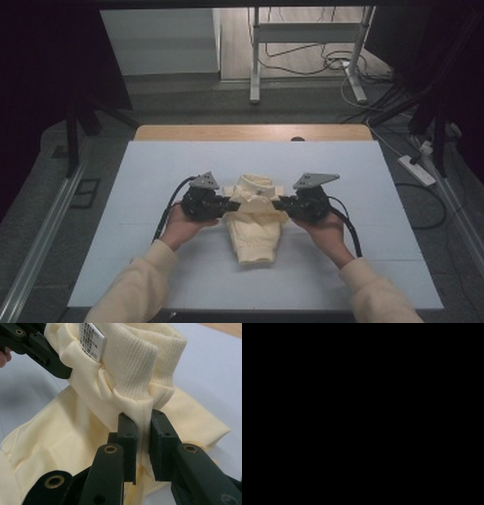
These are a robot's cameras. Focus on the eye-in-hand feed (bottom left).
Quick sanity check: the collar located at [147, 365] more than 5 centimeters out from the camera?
yes
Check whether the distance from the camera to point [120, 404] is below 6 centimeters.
no
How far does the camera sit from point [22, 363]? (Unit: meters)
about 0.315 meters
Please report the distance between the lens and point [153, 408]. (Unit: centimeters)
about 10.6 centimeters
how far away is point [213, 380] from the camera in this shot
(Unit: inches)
about 9.1 inches
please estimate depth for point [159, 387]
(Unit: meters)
about 0.095 meters
